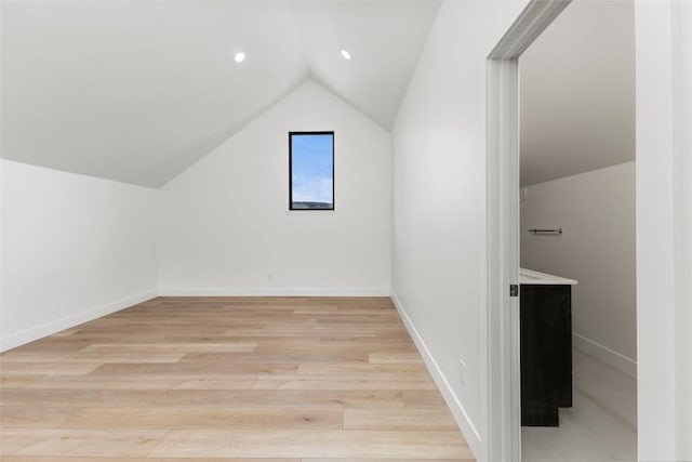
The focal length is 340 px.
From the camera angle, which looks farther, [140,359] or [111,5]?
[140,359]

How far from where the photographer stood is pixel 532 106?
2.44m

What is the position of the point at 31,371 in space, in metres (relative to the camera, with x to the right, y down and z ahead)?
(-2.24, 1.00, 2.46)

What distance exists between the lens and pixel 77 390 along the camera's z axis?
7.18ft

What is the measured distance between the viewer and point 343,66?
12.5 feet

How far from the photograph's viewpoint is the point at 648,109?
65 cm

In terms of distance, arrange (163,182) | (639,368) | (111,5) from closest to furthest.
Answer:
1. (639,368)
2. (111,5)
3. (163,182)

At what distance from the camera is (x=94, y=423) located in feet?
5.99

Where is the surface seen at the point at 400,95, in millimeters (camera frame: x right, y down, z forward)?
(576, -1426, 3639)

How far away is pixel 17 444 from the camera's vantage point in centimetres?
166

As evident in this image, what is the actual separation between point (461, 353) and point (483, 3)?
63.7 inches

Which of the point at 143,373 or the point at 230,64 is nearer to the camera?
the point at 143,373

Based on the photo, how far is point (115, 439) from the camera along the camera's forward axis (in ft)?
5.53

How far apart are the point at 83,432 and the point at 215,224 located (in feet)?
11.9

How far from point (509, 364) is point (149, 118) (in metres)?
3.72

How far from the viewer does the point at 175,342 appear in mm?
3119

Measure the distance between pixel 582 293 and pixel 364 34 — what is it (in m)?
2.77

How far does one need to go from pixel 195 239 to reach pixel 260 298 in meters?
1.31

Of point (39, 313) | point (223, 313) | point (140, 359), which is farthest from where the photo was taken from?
point (223, 313)

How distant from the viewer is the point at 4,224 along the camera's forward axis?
285 cm

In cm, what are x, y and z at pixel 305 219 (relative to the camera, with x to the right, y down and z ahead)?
(-61, -18, 515)

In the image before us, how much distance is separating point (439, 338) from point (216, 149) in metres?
4.31
